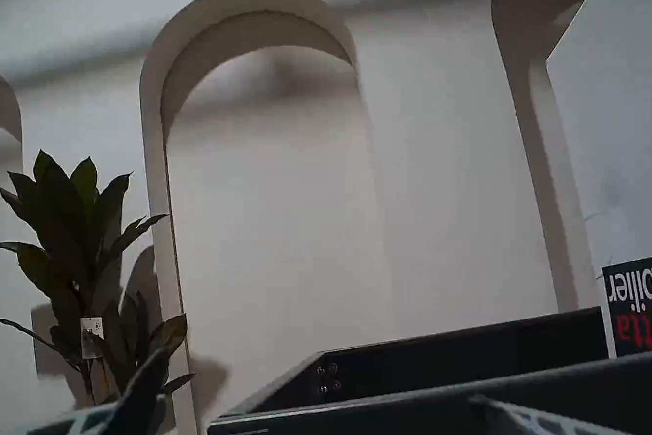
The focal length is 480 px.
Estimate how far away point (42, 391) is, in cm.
159.3
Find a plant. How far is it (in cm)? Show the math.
Position in the image: (77, 222)
Edge pixels: (7, 202), (180, 344)
Apparent size = √((180 - 7)² + (344 - 202)²) = 224 px
Physical size ≈ 68.5 cm
Distance = focal length × physical size / apparent size = 480 × 68.5 / 224 = 146.8 cm
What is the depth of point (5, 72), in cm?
172.9
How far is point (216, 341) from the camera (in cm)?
176.5
